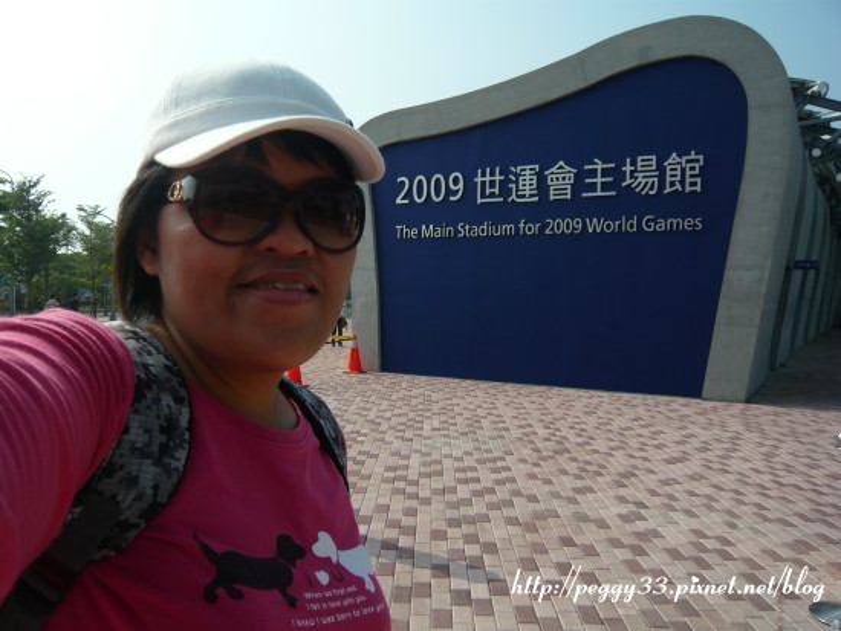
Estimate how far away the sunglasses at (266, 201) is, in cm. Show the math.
Edges: (167, 200), (365, 214)
Actual size ~ 15.6 cm
Apparent size = sqrt((365 - 167)**2 + (214 - 200)**2) = 198 px
Focal length ~ 680 px
Distance = focal length * actual size / apparent size = 680 * 15.6 / 198 = 53.6 cm
